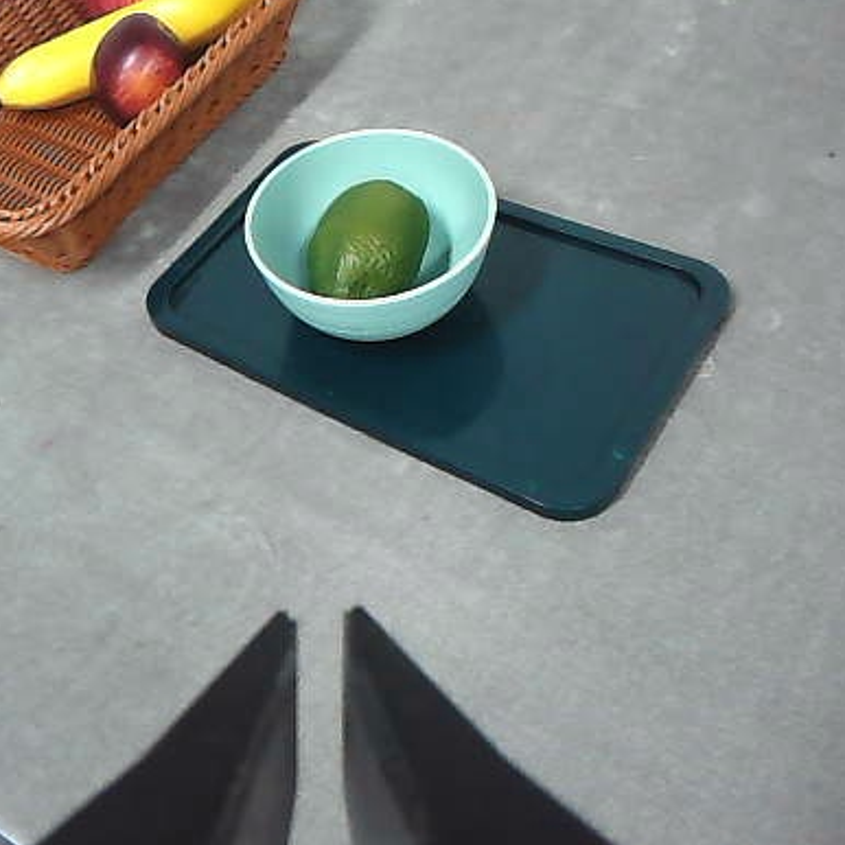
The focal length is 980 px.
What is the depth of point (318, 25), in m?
0.674
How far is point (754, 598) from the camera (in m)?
0.389
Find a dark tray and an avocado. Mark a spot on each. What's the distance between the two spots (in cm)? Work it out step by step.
Dark tray: at (594, 399), depth ≈ 45.2 cm
Avocado: at (368, 241), depth ≈ 46.7 cm
Gap in the image plane ≈ 12.7 cm
Depth gap = 46.7 − 45.2 = 1.5 cm
Distance = √(gap in the image plane² + depth gap²) = √(12.7² + 1.5²) = 12.8 cm
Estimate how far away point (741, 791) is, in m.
0.348
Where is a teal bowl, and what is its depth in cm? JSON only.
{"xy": [441, 292], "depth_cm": 43.8}
